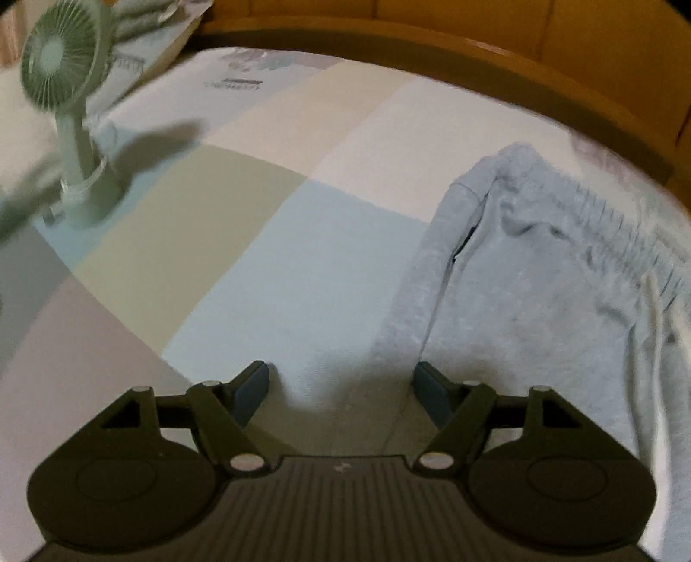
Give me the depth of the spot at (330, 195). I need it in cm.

It's 21.1 cm away.

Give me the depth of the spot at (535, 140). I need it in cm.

It's 27.4 cm away.

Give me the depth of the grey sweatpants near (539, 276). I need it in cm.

It's 16.0 cm away.

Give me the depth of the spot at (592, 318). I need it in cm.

It's 14.9 cm away.

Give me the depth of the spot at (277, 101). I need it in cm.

It's 29.4 cm away.

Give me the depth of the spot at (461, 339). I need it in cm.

It's 15.3 cm away.

